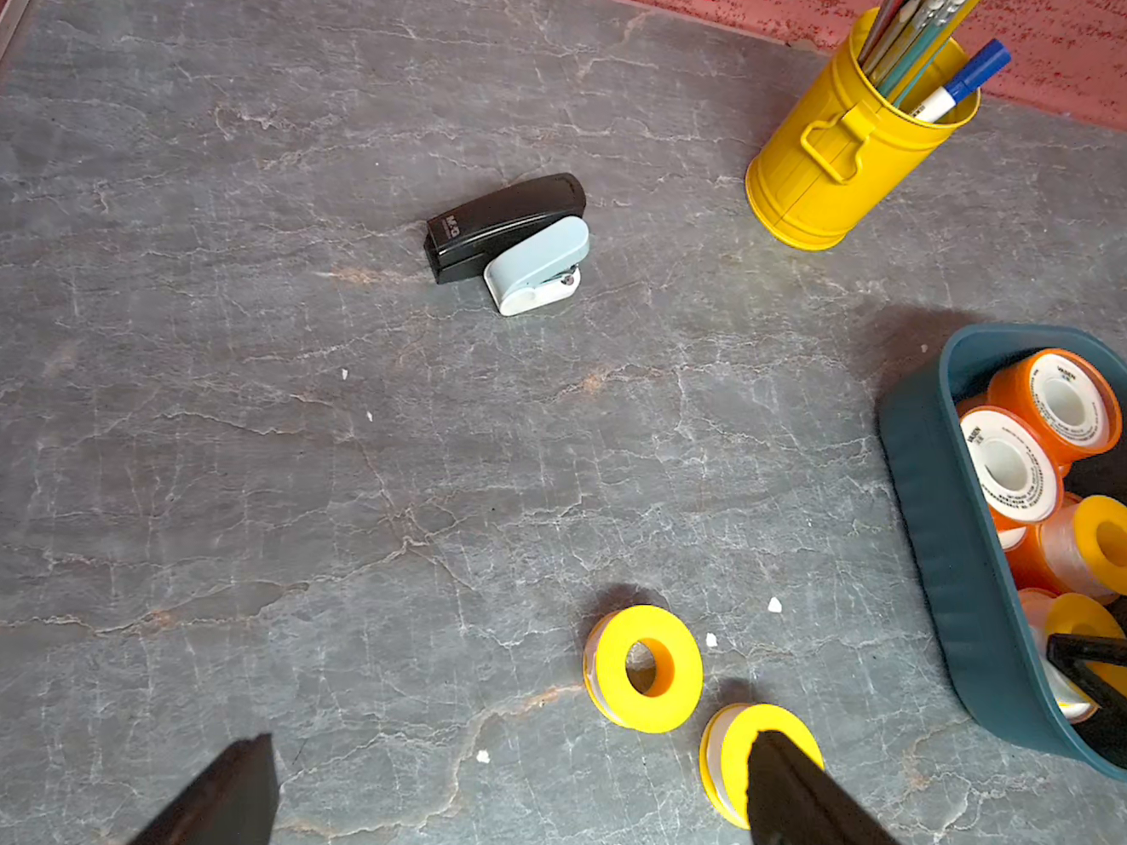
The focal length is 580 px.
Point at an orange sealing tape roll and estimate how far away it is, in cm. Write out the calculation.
Location: (1055, 390)
Edges: (1018, 363), (1107, 450)
Apparent size = sqrt((1107 - 1018)^2 + (450 - 363)^2) = 124 px
Actual size ≈ 7.7 cm
Distance = focal length * actual size / apparent size = 580 * 7.7 / 124 = 36.0 cm
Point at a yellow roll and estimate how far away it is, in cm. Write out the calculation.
Location: (658, 709)
Edges: (583, 669), (702, 669)
Apparent size = 702 - 583 = 119 px
Actual size ≈ 6.3 cm
Distance = focal length * actual size / apparent size = 580 * 6.3 / 119 = 30.7 cm
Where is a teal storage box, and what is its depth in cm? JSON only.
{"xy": [993, 663], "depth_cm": 31.6}
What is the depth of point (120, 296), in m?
0.33
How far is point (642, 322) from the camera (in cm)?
39.5
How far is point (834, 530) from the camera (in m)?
0.37
